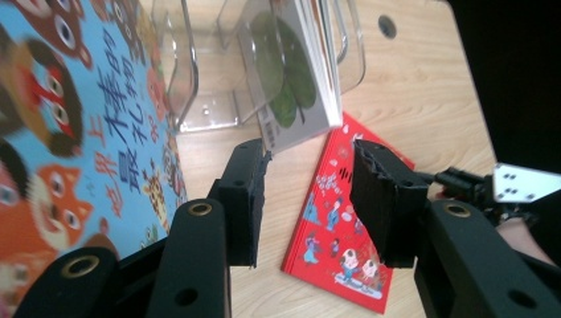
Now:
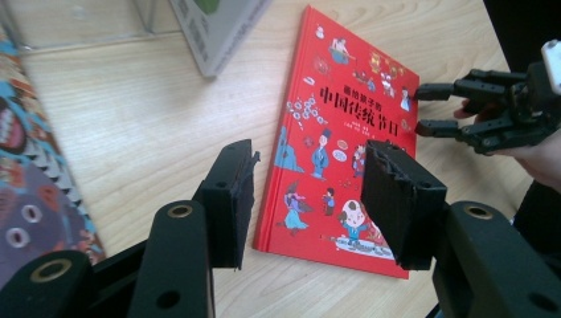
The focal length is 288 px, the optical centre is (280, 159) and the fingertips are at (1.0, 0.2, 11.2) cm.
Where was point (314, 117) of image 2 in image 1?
[333, 188]
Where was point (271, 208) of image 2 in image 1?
[296, 246]
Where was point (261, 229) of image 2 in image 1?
[288, 258]
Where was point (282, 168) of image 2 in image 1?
[307, 220]
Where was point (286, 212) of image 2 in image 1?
[305, 250]
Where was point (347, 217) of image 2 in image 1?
[345, 261]
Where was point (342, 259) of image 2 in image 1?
[337, 289]
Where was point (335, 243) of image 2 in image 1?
[334, 277]
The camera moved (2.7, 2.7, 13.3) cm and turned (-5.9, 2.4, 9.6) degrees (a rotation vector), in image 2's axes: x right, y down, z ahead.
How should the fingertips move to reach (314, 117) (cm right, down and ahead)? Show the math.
In image 1: (333, 188)
Lens distortion: small
Corrected for the turn = (333, 188) rotated by (5.9, -2.4, -9.6) degrees = (322, 150)
Shift in y = 150 − 117 = 33 px
Pixels from centre = 150 − 159 = -9 px
Depth = (focal length × move down − pixels from centre × move ahead) / shift = (288 × 2.7 − (-9) × 13.3) / 33 = (777.6 − (-119.7)) / 33 = 897.3 / 33 = 27.2 cm
Right of the camera = (x − centre x) × depth / focal length = (314 − 280) × 27.2 / 288 = 3.2 cm
Down from the camera = (y − centre y) × depth / focal length = (117 − 159) × 27.2 / 288 = -4.0 cm
From the fingertips = (right, down, depth) − fingertips = (3.2, -4.0, 27.2) − (1.0, 0.2, 11.2) = (2.2, -4.2, 16.0) cm
Between the fingers? no
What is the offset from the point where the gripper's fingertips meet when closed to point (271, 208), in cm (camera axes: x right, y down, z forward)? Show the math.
In image 1: (296, 246)
Lens distortion: small
Corrected for the turn = (296, 246) rotated by (5.9, -2.4, -9.6) degrees = (295, 212)
Shift in x = 295 − 271 = 24 px
Pixels from centre = 295 − 280 = 15 px
Depth = (focal length × move right − pixels from centre × move ahead) / shift = (288 × 2.7 − 15 × 13.3) / 24 = (777.6 − 199.5) / 24 = 578.1 / 24 = 24.1 cm
Right of the camera = (x − centre x) × depth / focal length = (271 − 280) × 24.1 / 288 = -0.8 cm
Down from the camera = (y − centre y) × depth / focal length = (208 − 159) × 24.1 / 288 = 4.1 cm
From the fingertips = (right, down, depth) − fingertips = (-0.8, 4.1, 24.1) − (1.0, 0.2, 11.2) = (-1.8, 3.9, 12.9) cm
Between the fingers? no
